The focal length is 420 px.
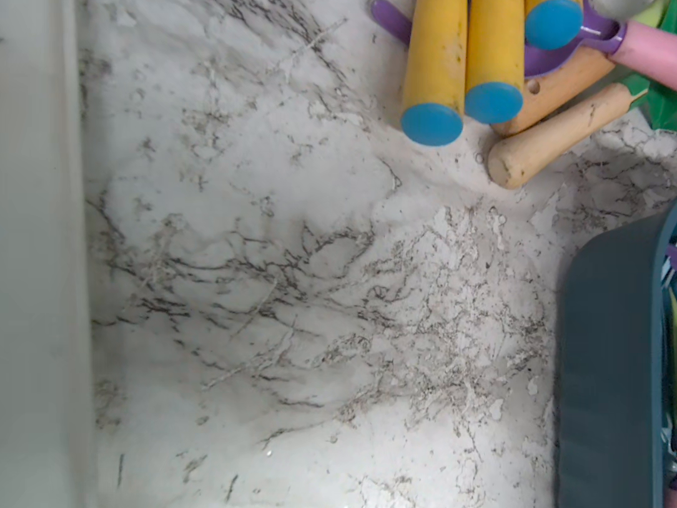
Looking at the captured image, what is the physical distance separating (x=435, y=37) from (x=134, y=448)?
0.18 metres

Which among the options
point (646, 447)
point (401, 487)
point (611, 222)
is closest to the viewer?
point (646, 447)

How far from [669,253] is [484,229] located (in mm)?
95

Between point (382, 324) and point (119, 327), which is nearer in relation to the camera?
point (119, 327)

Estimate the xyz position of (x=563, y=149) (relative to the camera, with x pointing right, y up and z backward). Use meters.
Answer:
(0.112, 0.049, -0.195)

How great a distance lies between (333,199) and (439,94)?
57 millimetres

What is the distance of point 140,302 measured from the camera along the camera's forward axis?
0.16 m

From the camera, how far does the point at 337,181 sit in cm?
18.1

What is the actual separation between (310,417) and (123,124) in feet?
0.38

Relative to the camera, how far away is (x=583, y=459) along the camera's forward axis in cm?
16.9

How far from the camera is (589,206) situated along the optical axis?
0.727 ft

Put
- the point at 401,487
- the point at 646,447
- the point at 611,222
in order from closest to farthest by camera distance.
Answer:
the point at 646,447 < the point at 401,487 < the point at 611,222

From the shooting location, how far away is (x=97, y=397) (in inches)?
5.86

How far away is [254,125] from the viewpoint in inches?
6.87

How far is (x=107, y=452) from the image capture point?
0.15 metres

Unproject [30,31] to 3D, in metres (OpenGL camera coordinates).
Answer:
(-0.092, 0.063, -0.157)

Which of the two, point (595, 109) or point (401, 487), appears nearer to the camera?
point (401, 487)

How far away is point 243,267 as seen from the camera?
0.17m

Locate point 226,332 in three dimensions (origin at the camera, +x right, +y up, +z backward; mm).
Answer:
(-39, -28, -161)

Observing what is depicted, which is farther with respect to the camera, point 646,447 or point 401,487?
point 401,487

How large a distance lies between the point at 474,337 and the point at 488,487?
6.7 centimetres

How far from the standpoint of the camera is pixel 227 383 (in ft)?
0.52

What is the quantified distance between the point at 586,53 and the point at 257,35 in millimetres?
154
